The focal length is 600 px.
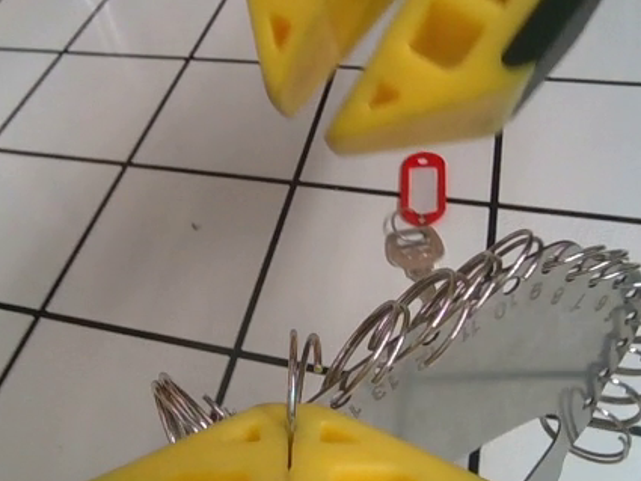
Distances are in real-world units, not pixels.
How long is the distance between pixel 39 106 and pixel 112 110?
0.175ft

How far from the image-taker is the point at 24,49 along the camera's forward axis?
42.1cm

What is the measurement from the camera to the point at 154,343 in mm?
263

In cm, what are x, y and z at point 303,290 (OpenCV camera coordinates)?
(-0.8, 2.2, 27.3)

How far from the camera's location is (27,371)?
25.9 cm

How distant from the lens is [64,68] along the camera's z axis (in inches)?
15.76

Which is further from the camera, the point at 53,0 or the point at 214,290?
the point at 53,0

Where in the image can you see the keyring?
(415, 249)

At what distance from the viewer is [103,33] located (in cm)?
42.3

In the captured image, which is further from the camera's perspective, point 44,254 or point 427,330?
point 44,254

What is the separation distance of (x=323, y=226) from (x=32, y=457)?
16.2 centimetres

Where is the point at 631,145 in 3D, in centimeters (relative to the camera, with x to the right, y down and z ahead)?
(15.7, -4.8, 30.9)

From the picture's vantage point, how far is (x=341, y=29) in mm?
127

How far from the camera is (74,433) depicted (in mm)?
240

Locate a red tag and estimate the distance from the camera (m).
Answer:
(421,187), 0.303 m

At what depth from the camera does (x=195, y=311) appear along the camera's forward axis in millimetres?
271

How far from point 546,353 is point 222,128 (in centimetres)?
25.2

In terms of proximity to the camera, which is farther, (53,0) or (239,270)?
(53,0)

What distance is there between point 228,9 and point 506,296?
36.9 cm
